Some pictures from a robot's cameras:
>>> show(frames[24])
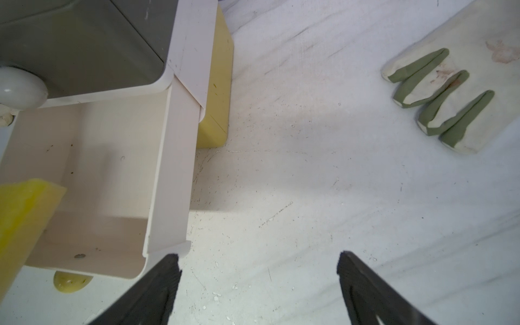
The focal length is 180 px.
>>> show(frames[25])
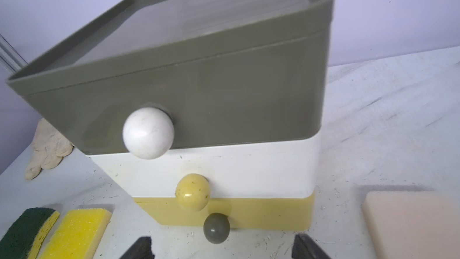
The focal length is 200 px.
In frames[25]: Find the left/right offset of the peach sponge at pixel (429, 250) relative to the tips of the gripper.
18.6 cm to the right
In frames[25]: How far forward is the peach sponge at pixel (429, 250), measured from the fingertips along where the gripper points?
About 5.3 cm
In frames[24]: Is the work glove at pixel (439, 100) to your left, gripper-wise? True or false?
False
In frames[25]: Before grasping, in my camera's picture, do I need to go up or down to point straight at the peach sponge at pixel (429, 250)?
Down
